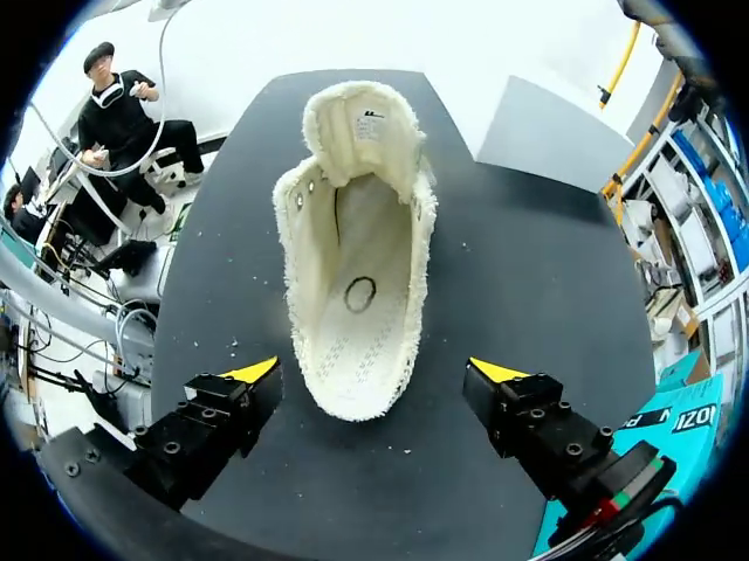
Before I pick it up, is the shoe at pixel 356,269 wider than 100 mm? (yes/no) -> No.
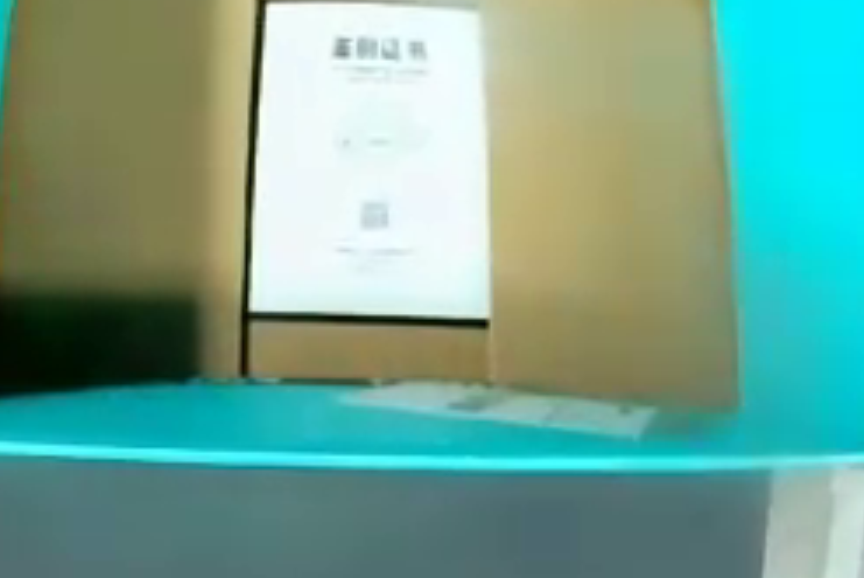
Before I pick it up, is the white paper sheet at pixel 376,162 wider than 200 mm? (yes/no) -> No.
